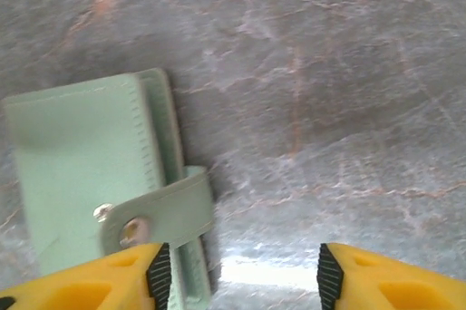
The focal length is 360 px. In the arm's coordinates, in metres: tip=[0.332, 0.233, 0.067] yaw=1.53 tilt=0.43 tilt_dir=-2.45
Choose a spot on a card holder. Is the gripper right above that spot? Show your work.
Card holder: pixel (86, 166)
Where the gripper would land: (281, 196)
Error right in the picture ≈ -0.076 m
Error up in the picture ≈ 0.012 m
Picture right, in the arm's axes = (cos(yaw), sin(yaw)) = (cos(1.53), sin(1.53)) = (0.041, 0.999)
Picture up, in the arm's axes = (-sin(yaw), cos(yaw)) = (-0.999, 0.041)
Move = error right × picture right + error up × picture up = -0.076 × (0.041, 0.999) + 0.012 × (-0.999, 0.041) = (-0.015, -0.075) m
Goal = tip + move = (0.332, 0.233) + (-0.015, -0.075) = (0.317, 0.158) m
Distance to move = √((-0.015)² + (-0.075)²) = 0.076 m
Lined up (within 0.02 m)? 0.076 ≥ 0.02, so no
